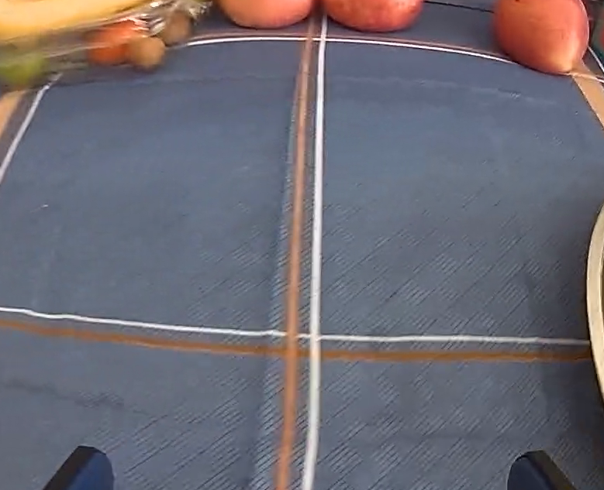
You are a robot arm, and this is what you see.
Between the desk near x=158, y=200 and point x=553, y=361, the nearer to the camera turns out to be point x=553, y=361.
